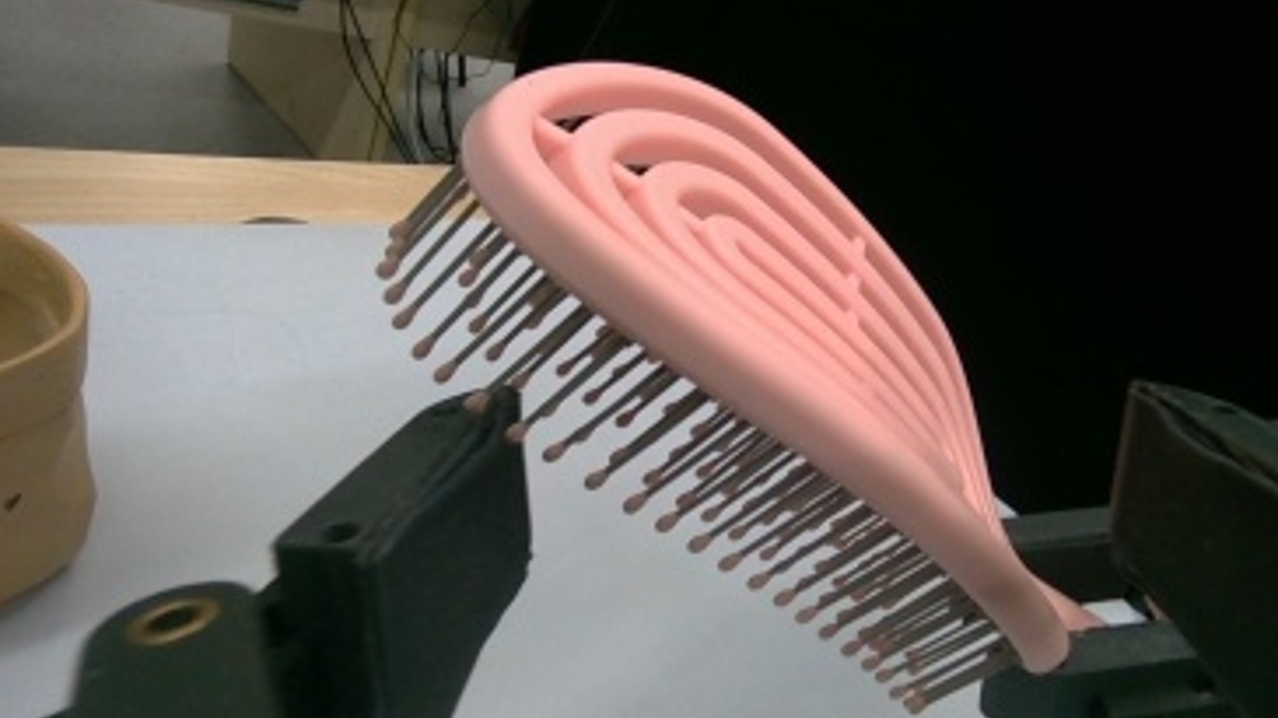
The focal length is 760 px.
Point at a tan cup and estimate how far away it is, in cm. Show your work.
Position in the image: (47, 492)
Edge pixels: (47, 246), (47, 576)
Size in pixels = 576 - 246 = 330 px
True size ≈ 8.1 cm
Distance from the camera = focal length × true size / size in pixels = 760 × 8.1 / 330 = 18.7 cm
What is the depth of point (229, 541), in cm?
22.2
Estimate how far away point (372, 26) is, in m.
1.37
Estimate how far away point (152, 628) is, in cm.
5.9
